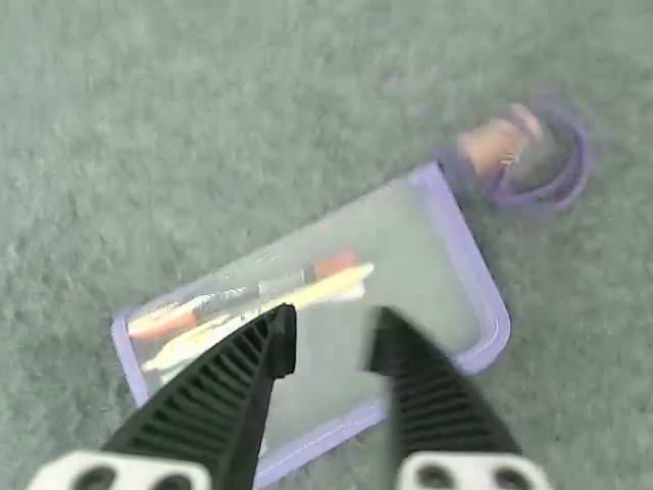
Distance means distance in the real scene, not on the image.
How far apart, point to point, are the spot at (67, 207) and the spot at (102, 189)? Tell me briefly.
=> About 2.5 cm.
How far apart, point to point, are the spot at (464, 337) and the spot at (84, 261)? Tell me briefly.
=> About 24.7 cm.
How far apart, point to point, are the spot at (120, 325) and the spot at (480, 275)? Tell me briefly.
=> About 23.1 cm.
